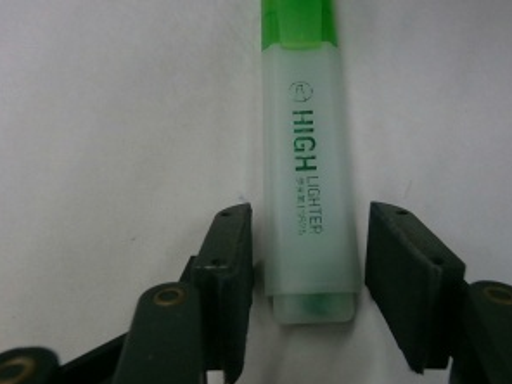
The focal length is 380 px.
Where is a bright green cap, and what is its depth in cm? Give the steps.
Position in the image: (296, 19)
Edge pixels: (262, 25), (332, 25)
Size in pixels = 332 - 262 = 70 px
Physical size ≈ 2.3 cm
Distance from the camera = focal length × physical size / size in pixels = 380 × 2.3 / 70 = 12.5 cm
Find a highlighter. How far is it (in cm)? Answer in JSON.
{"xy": [312, 255], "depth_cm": 9.9}
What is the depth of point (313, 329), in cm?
10.9
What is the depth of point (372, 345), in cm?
10.8
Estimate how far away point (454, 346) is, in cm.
7.0
